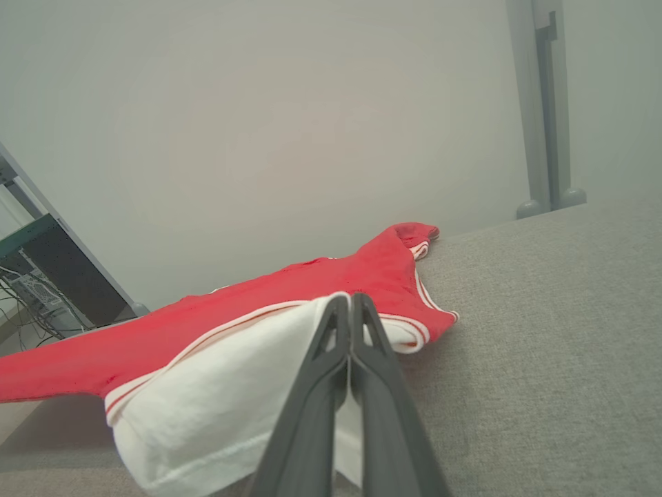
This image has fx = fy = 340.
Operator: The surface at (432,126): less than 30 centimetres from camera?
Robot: No.
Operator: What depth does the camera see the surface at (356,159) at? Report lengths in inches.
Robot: 23.5 inches.
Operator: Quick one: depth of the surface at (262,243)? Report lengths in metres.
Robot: 0.726 metres.
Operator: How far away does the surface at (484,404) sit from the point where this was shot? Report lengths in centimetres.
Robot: 16.3 centimetres.
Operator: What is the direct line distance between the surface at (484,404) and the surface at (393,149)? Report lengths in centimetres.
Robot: 48.0 centimetres.
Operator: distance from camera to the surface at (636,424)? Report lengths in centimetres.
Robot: 13.0 centimetres.
